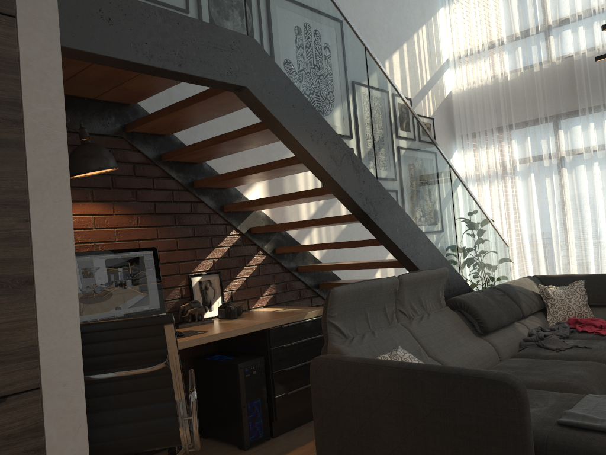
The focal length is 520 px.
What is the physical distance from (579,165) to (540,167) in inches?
16.4

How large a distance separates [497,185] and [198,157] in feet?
14.2

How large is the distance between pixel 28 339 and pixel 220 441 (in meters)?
2.11

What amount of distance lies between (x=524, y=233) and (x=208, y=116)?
4.51 metres

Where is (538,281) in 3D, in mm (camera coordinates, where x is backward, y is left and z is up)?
(-4625, -2073, -472)

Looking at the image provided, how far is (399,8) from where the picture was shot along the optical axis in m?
6.14

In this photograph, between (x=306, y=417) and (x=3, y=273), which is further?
(x=306, y=417)

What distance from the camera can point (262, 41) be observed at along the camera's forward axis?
8.97ft

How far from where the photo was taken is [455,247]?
4152 millimetres

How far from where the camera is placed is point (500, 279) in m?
4.74

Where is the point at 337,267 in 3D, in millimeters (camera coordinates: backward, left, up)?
(-4182, -271, -318)

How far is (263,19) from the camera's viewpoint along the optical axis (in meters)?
2.75

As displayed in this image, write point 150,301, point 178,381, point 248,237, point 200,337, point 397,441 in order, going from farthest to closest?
point 248,237, point 150,301, point 200,337, point 397,441, point 178,381

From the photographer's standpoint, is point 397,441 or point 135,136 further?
point 135,136

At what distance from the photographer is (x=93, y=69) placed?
2.71m

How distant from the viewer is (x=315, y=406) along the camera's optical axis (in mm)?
2622

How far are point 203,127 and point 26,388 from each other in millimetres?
2590

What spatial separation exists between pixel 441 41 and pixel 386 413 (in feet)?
18.9

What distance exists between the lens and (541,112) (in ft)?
19.9

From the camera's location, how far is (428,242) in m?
3.75

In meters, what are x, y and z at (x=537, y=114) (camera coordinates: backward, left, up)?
(-6.21, -2.77, 1.34)

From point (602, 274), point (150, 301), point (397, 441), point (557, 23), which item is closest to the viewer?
point (397, 441)

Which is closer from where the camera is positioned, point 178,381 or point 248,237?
point 178,381
